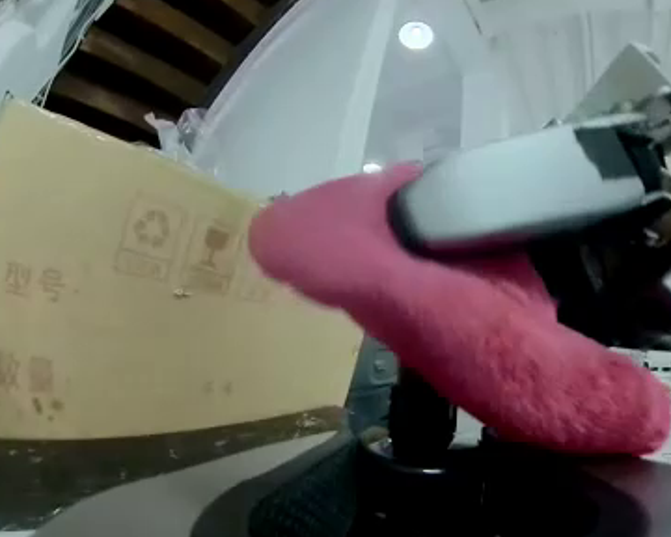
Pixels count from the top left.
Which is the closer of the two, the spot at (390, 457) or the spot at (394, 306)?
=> the spot at (390, 457)
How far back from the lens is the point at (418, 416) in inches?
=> ~2.4 inches
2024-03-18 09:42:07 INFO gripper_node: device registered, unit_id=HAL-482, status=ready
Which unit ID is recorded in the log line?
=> The unit ID recorded in the log line is HAL-482.
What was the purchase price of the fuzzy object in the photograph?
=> The price of the fuzzy object cannot be determined from the photograph.
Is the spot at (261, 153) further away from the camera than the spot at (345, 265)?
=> yes
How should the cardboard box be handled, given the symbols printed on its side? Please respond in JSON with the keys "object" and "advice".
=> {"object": "cardboard box", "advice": "Handle it gently and avoid dropping it, as a fragile symbol is printed on its side."}
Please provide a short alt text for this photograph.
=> Pink fuzzy object near a robotic gripper
